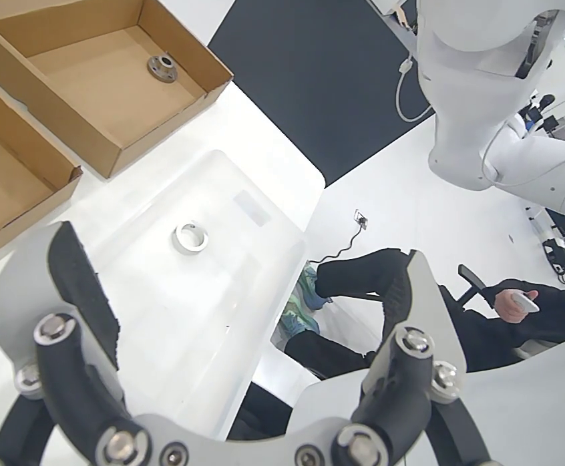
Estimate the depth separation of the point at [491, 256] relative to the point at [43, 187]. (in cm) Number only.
382.9
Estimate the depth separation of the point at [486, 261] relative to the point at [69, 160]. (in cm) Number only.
365.3
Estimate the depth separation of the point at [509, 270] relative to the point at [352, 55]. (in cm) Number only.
339.4
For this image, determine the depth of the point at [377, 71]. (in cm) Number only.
106.1
